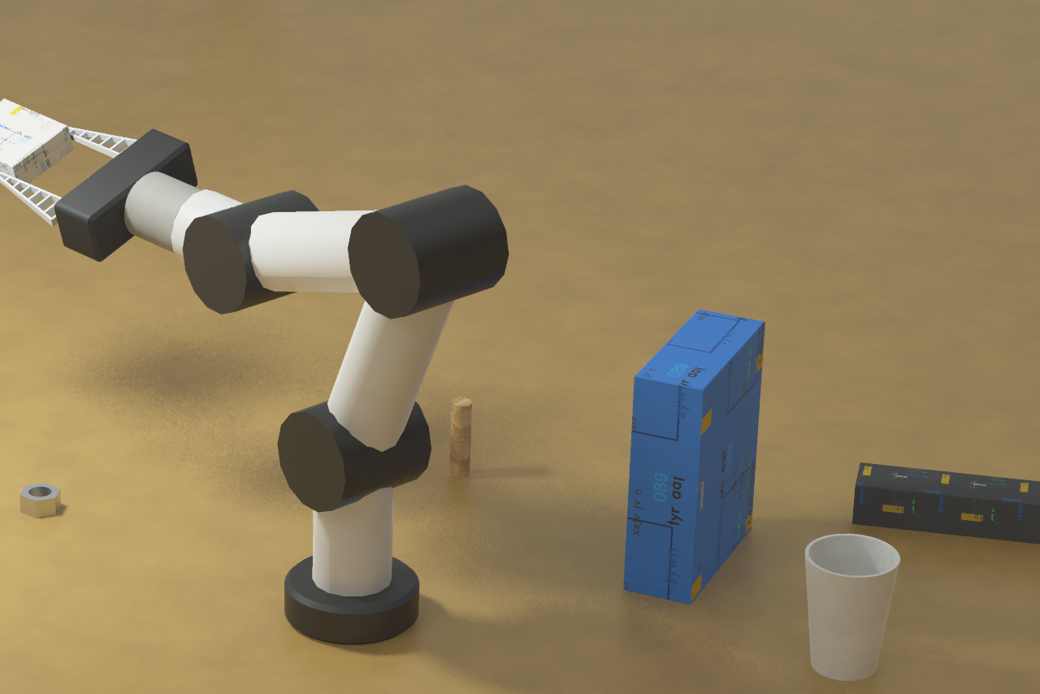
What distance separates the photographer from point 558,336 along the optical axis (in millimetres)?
3680

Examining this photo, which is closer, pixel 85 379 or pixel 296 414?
pixel 296 414

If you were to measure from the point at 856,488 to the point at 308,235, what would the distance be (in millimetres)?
589

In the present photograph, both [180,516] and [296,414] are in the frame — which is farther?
[180,516]

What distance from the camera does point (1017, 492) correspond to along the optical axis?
130.05 inches

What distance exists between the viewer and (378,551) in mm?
3082

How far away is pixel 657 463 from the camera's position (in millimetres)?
3132

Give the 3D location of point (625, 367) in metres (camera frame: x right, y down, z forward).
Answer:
(0.103, 0.020, 3.616)

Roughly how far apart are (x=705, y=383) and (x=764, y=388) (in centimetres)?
48.7

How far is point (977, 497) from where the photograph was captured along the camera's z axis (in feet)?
10.799

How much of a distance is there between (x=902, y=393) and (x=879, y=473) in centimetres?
26.5

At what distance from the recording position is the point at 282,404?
11.523 ft

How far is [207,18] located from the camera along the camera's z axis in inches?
177.67

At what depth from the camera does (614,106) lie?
4.279 metres

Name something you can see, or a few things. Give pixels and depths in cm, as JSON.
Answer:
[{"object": "cup", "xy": [848, 602], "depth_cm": 302.0}, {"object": "nut", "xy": [40, 500], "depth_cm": 327.3}]

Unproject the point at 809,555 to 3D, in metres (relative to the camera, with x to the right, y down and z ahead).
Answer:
(0.238, 0.171, 3.053)

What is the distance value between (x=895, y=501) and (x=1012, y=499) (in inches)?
4.07

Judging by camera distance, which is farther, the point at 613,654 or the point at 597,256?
the point at 597,256
